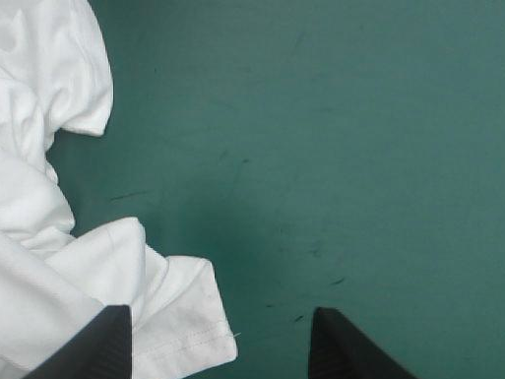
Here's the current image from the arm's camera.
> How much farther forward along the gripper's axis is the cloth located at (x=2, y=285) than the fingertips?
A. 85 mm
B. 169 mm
A
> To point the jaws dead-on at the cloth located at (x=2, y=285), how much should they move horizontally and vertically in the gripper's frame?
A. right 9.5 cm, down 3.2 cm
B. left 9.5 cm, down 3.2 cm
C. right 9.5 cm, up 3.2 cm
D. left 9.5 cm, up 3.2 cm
B
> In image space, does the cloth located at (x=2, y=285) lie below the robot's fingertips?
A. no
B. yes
A
